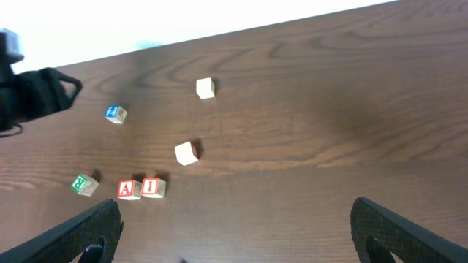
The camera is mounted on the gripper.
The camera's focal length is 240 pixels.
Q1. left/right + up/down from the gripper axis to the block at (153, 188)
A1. It's 13.9 cm left and 19.6 cm down in the gripper's frame.

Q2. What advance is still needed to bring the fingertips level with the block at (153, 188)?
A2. About 26.4 cm, forward only.

